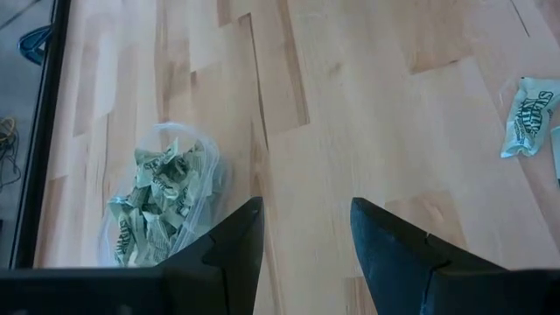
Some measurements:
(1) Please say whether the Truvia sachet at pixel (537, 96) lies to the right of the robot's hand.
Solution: Yes
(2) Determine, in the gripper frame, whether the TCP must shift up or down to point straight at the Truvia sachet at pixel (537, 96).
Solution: Up
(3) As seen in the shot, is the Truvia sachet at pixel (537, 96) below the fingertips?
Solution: No
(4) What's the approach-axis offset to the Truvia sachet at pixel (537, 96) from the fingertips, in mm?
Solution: Roughly 84 mm
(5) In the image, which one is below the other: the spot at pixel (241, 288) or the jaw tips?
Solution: The spot at pixel (241, 288)
